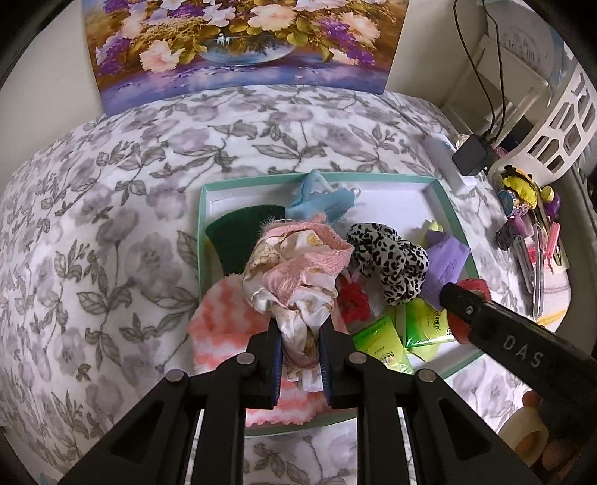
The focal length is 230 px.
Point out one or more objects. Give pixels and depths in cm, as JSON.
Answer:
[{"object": "coral fuzzy cloth", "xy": [220, 328], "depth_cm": 14.4}, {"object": "green-rimmed tray", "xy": [446, 198], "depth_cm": 24.3}]

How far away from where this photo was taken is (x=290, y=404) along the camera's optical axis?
13.4 cm

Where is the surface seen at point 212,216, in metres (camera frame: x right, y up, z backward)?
(-0.087, 0.041, -0.221)

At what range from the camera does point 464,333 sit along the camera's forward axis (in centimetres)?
12.3

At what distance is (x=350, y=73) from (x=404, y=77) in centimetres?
17.1

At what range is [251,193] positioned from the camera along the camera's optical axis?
229mm

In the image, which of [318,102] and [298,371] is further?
[318,102]

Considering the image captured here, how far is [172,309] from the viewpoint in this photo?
0.187 metres

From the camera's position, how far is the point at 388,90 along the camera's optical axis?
391mm

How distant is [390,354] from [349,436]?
91 mm

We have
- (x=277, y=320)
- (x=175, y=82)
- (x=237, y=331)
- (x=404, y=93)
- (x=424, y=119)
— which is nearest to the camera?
(x=277, y=320)

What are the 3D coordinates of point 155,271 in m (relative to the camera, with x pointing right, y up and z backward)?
(-0.142, -0.015, -0.197)

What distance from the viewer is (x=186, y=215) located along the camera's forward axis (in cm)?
22.2

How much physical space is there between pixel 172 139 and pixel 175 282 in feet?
0.634

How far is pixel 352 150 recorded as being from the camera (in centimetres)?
28.5

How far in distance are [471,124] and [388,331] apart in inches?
24.22

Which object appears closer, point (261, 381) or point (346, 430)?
point (261, 381)

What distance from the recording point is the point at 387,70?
0.317 metres
